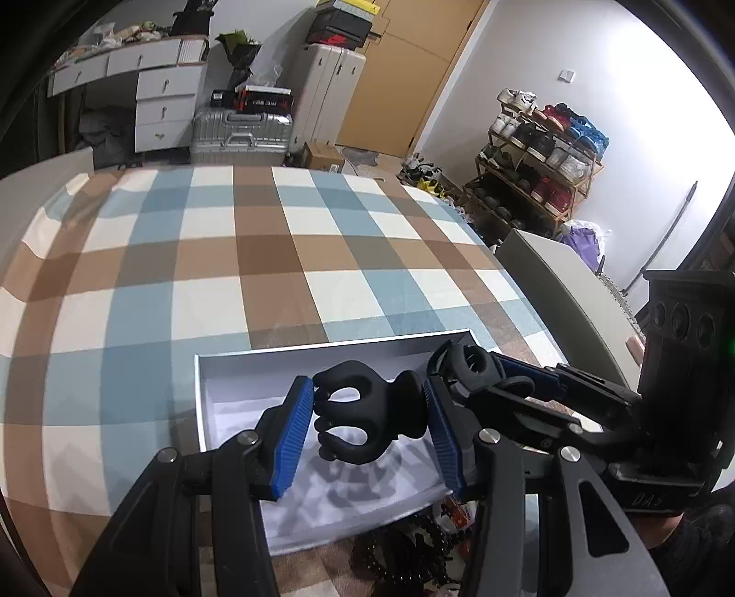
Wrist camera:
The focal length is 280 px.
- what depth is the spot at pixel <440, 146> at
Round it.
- 199 centimetres
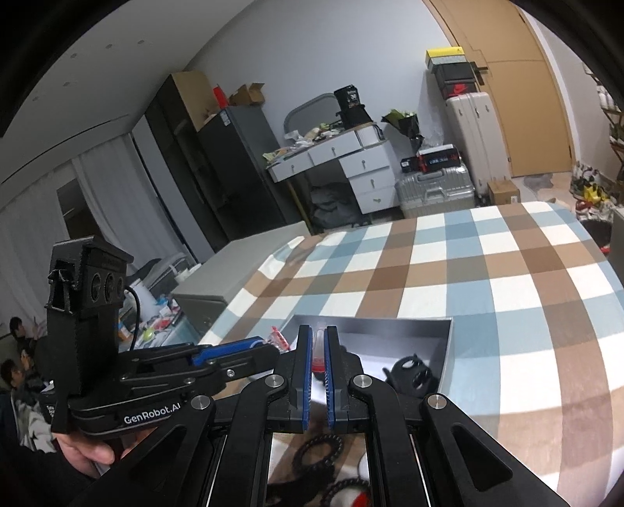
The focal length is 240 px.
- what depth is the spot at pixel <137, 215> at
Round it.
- 260 centimetres
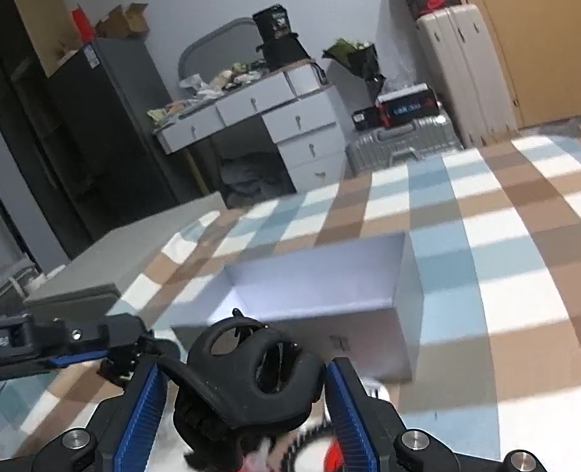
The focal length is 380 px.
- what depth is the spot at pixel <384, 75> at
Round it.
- 199 centimetres
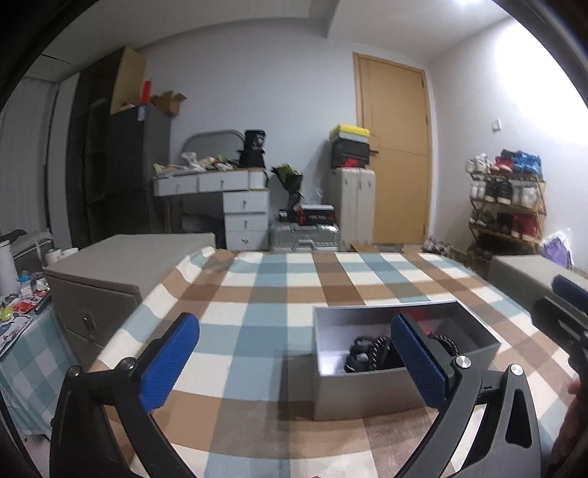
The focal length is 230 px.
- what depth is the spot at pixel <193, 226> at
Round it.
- 183 centimetres
